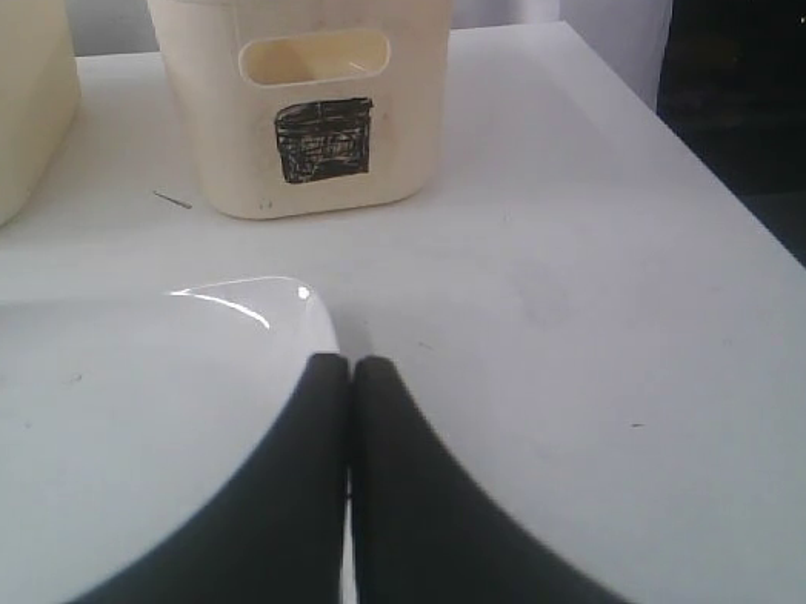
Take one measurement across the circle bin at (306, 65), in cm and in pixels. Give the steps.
Real size: about 15.2 cm
Edges: (165, 67), (448, 36)
Size in the image = sqrt((448 - 165)^2 + (67 - 36)^2) = 285 px
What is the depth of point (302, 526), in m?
0.07
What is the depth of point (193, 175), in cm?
51.5
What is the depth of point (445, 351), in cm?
36.1
